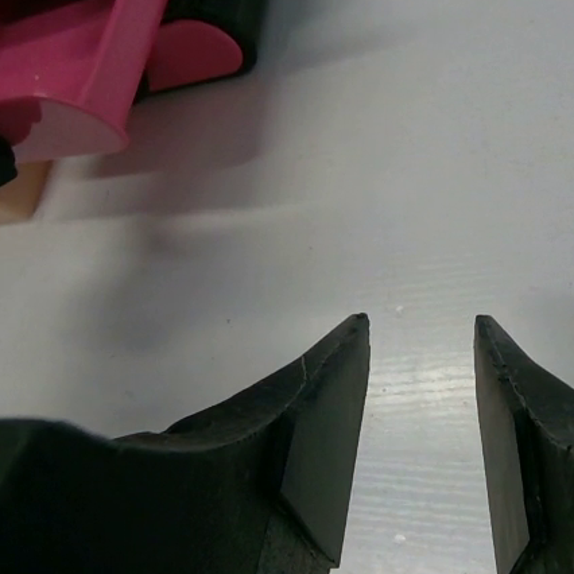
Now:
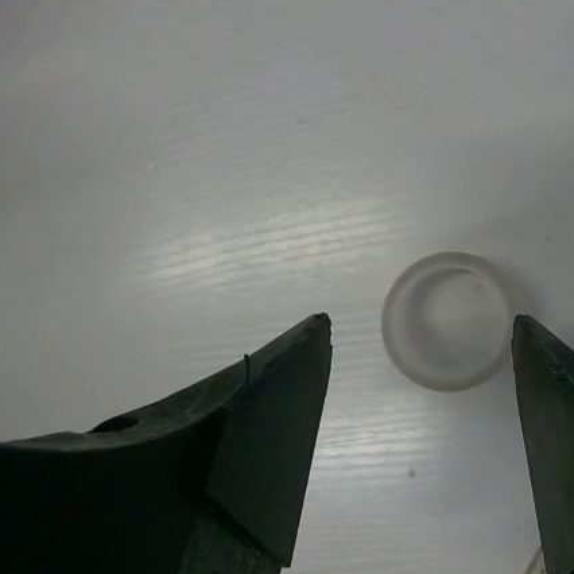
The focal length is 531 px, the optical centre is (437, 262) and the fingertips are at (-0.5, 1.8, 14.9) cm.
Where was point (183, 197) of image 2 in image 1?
[421, 337]
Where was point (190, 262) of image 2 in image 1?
[418, 393]
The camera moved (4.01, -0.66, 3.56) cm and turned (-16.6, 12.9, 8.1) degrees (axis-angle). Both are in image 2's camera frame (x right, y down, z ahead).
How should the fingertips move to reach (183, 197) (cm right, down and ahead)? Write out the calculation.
Match in image 1: (421, 337)
Lens distortion: small
Corrected for the turn = (421, 337) rotated by (16.6, -12.9, -8.1) degrees = (298, 192)
Shift in x = 298 − 183 = 115 px
Pixels from centre = 298 − 437 = -139 px
Depth = (focal length × move right − pixels from centre × move ahead) / shift = (531 × 4.01 − (-139) × 3.56) / 115 = (2129.31 − (-494.84)) / 115 = 2624.15 / 115 = 22.8 cm
Right of the camera = (x − centre x) × depth / focal length = (183 − 437) × 22.8 / 531 = -10.9 cm
Down from the camera = (y − centre y) × depth / focal length = (197 − 262) × 22.8 / 531 = -2.8 cm
From the fingertips = (right, down, depth) − fingertips = (-10.9, -2.8, 22.8) − (-0.5, 1.8, 14.9) = (-10.4, -4.6, 7.9) cm
Would closing now pinch that exact spot? no
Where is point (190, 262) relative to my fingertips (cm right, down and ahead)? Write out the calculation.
Match in image 1: (418, 393)
Lens distortion: small
Corrected for the turn = (418, 393) rotated by (16.6, -12.9, -8.1) degrees = (305, 248)
Shift in x = 305 − 190 = 115 px
Pixels from centre = 305 − 437 = -132 px
Depth = (focal length × move right − pixels from centre × move ahead) / shift = (531 × 4.01 − (-132) × 3.56) / 115 = (2129.31 − (-469.92)) / 115 = 2599.23 / 115 = 22.6 cm
Right of the camera = (x − centre x) × depth / focal length = (190 − 437) × 22.6 / 531 = -10.5 cm
Down from the camera = (y − centre y) × depth / focal length = (262 − 262) × 22.6 / 531 = 0.0 cm
From the fingertips = (right, down, depth) − fingertips = (-10.5, 0.0, 22.6) − (-0.5, 1.8, 14.9) = (-10.0, -1.8, 7.7) cm
Would closing now pinch that exact spot? no
